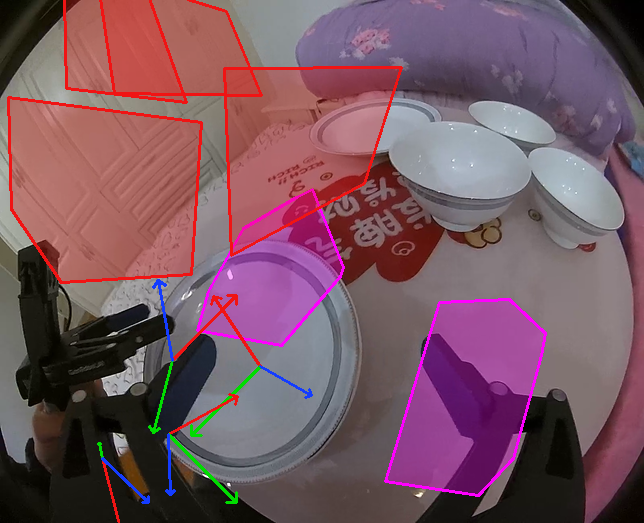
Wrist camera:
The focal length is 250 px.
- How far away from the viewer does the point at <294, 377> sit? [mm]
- 168 millimeters
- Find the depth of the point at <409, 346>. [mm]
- 163 millimeters
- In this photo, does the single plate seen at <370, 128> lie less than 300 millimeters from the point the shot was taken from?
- no
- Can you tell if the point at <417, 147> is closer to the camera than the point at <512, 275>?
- no
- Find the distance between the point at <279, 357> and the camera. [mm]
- 183 millimeters
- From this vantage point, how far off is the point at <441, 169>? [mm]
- 209 millimeters
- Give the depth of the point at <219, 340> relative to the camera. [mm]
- 208 millimeters
